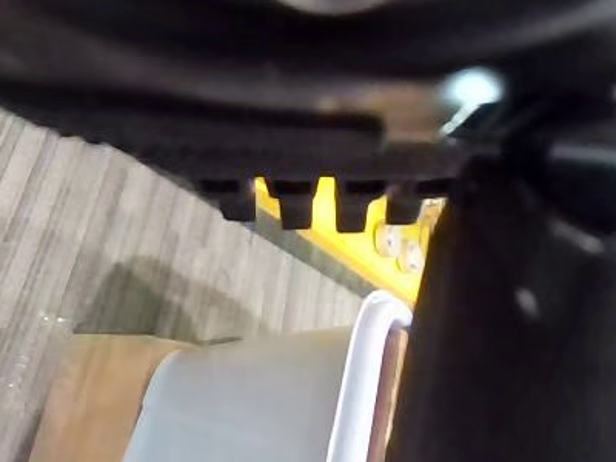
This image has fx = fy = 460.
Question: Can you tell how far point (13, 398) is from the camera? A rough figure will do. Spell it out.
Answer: sixty-five centimetres

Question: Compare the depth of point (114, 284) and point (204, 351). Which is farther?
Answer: point (114, 284)

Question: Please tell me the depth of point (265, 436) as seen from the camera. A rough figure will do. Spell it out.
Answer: forty-three centimetres

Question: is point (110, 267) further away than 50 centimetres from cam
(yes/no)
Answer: yes

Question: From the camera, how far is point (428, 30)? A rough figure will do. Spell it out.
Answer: four centimetres

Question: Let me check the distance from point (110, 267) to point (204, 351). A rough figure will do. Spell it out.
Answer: thirty-two centimetres

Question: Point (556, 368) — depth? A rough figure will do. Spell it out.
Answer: five centimetres

